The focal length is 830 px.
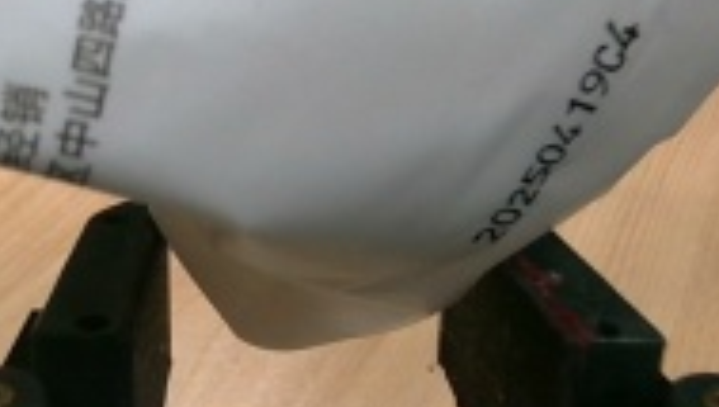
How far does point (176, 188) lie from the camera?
0.065 metres

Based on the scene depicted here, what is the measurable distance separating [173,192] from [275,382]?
0.134 metres

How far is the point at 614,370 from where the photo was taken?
73 mm

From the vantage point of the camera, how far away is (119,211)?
96 mm

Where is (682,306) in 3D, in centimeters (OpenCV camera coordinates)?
(8.2, 2.7, 22.9)

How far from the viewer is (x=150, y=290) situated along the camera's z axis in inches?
3.25

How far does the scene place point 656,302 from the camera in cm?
23.0

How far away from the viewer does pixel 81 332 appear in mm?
71

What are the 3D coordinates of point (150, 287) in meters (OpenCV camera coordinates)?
(-0.022, 0.009, 0.083)

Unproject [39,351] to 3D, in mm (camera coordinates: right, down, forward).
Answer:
(-29, 13, 70)

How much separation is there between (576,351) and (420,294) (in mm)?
14

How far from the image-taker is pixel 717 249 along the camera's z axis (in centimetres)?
25.1

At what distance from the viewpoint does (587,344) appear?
0.072 metres

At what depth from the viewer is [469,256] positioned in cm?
7.1
